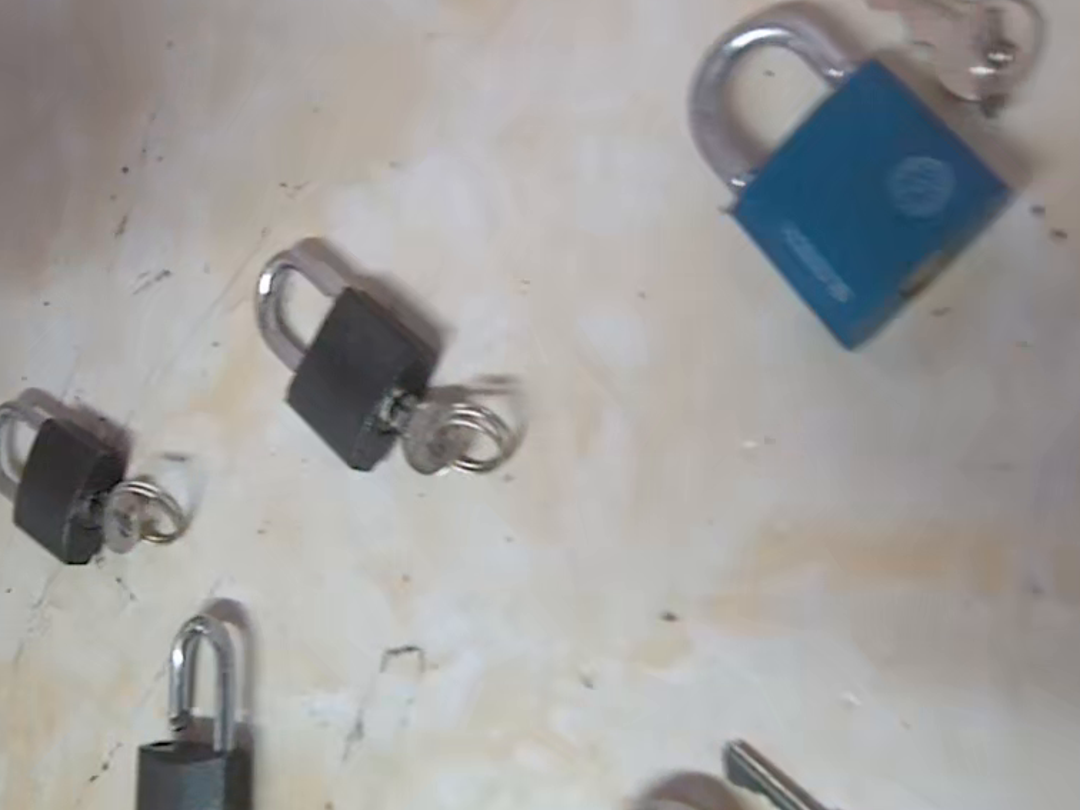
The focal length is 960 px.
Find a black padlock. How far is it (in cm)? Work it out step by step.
Location: (362, 372)
Edge pixels: (290, 405), (377, 298)
Size in pixels = √((377 - 290)² + (405 - 298)²) = 138 px
Real size ≈ 3.3 cm
Distance from the camera = focal length · real size / size in pixels = 960 · 3.3 / 138 = 23.0 cm
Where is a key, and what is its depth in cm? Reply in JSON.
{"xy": [980, 45], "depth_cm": 17.5}
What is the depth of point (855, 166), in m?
0.171
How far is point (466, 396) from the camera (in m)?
0.223
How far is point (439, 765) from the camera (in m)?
0.215
